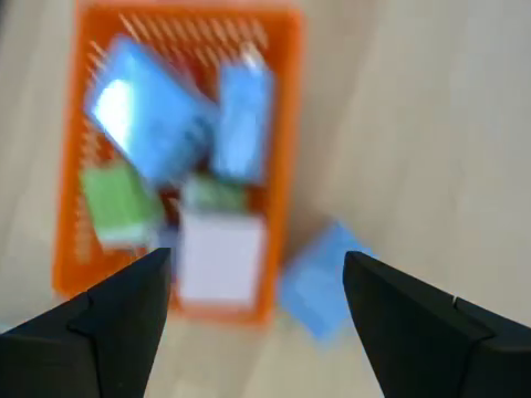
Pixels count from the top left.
From the lens, the stray lilac block is about 0.193 m away.
To face the stray lilac block head-on, the arm should shift in its camera frame down.
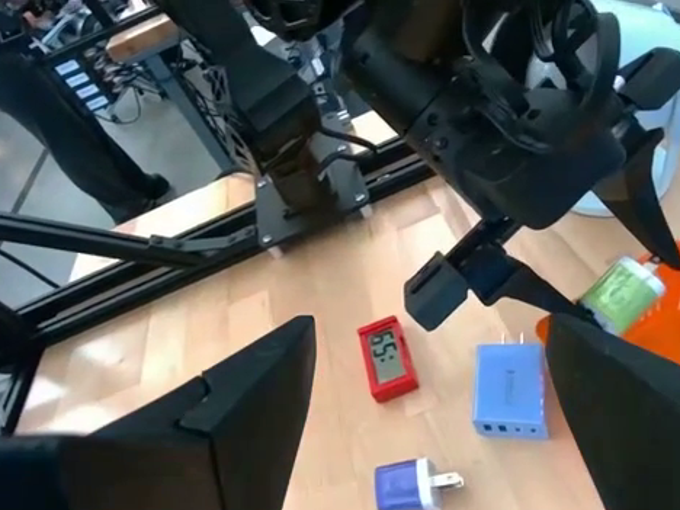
From the lens, the red clock block is about 0.364 m away.
To face the blue charger head-on, the arm should shift in its camera frame down.
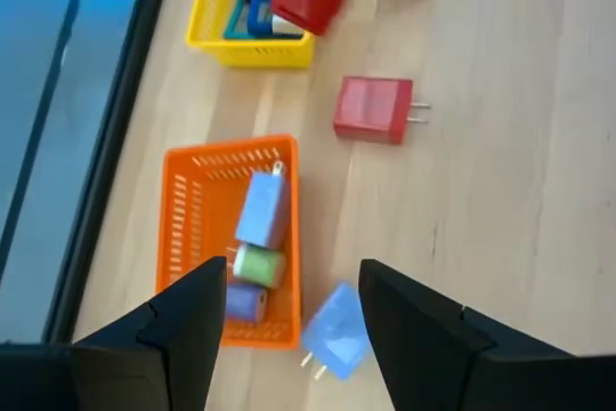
From the lens, the orange bin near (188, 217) is about 0.327 m away.
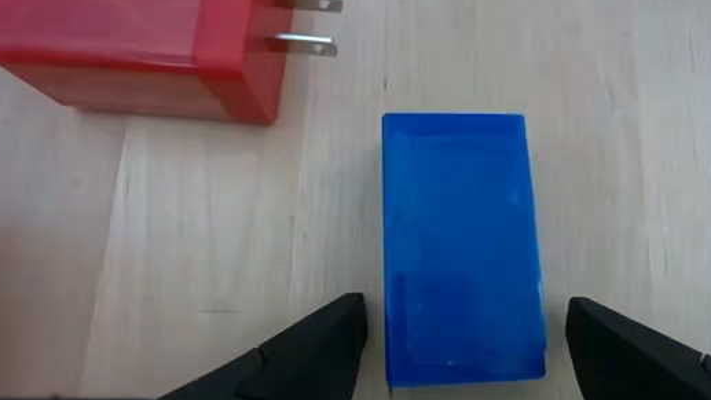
From the lens, the red plug block near (129, 47) is about 0.094 m away.
